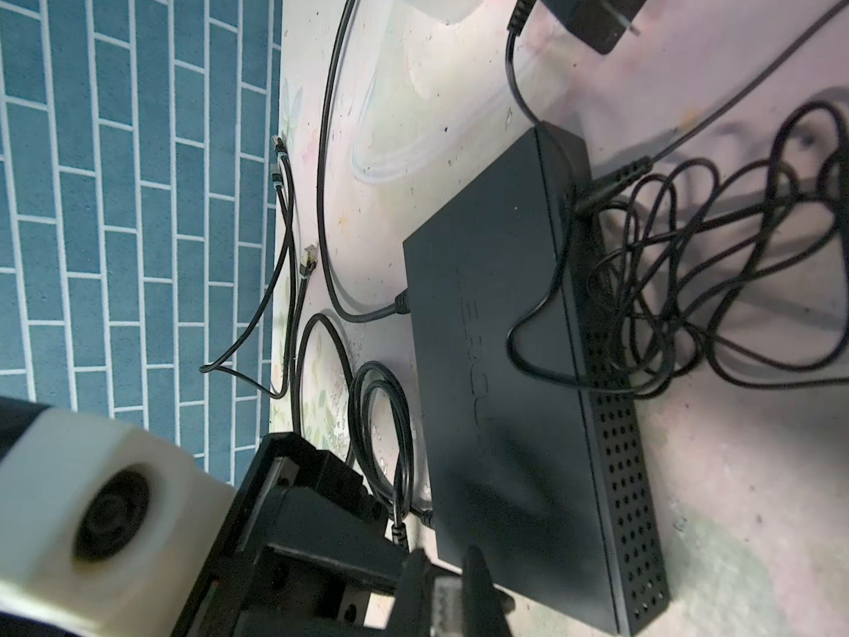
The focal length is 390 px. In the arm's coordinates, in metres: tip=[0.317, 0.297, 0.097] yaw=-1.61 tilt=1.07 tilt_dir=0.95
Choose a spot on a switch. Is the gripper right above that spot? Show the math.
Switch: pixel (525, 403)
Going straight down, the gripper lands at: (580, 517)
Offset right in the image ≈ -0.022 m
Offset up in the image ≈ 0.032 m
Image right, in the arm's axes = (cos(yaw), sin(yaw)) = (cos(-1.61), sin(-1.61)) = (-0.039, -0.999)
Image up, in the arm's axes = (-sin(yaw), cos(yaw)) = (0.999, -0.039)
Move = offset right × image right + offset up × image up = -0.022 × (-0.039, -0.999) + 0.032 × (0.999, -0.039) = (0.033, 0.021) m
New position = tip + move = (0.317, 0.297) + (0.033, 0.021) = (0.350, 0.318) m
Distance to move = √(0.033² + 0.021²) = 0.039 m
Lined up (within 0.02 m)? 0.039 ≥ 0.02, so no
